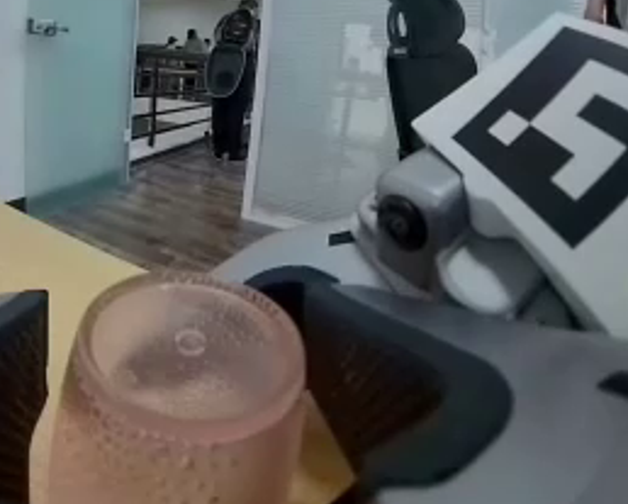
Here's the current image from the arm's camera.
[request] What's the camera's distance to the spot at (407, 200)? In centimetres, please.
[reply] 10.7 centimetres.
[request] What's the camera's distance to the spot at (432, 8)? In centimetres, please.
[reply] 85.2 centimetres.
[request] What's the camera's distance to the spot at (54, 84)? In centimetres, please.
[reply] 137.2 centimetres.
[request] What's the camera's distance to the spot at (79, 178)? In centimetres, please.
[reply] 179.8 centimetres.
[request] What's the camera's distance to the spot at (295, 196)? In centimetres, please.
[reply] 211.8 centimetres.
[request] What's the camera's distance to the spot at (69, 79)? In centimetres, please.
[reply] 145.1 centimetres.
